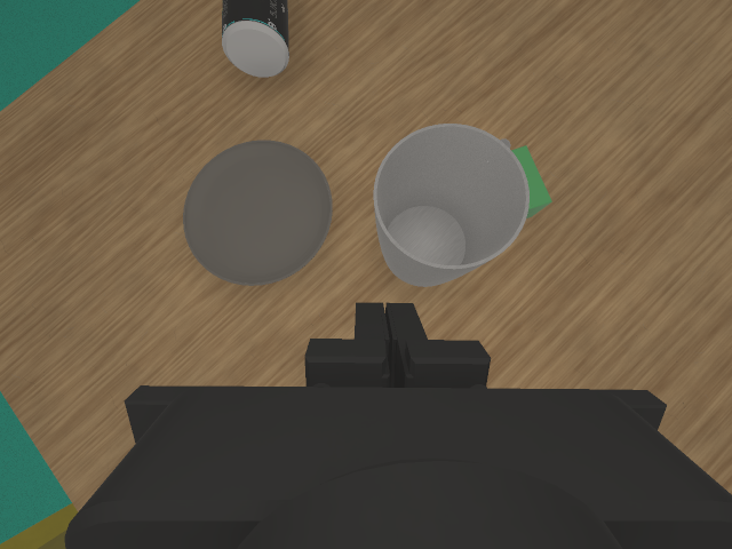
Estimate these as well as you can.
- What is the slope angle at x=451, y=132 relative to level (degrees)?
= 88
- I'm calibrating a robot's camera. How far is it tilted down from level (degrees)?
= 80
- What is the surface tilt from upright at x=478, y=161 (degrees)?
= 1
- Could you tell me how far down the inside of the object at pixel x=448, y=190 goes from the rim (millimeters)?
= 122
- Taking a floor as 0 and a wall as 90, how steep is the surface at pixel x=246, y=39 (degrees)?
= 90
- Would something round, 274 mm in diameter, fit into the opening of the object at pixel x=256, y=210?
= no
